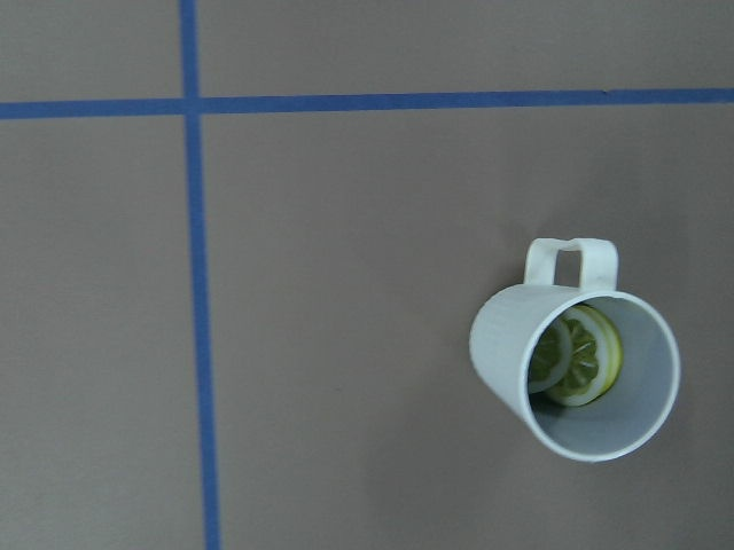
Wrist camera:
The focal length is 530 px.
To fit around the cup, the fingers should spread 9.7 cm.
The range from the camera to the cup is 26.2 cm.
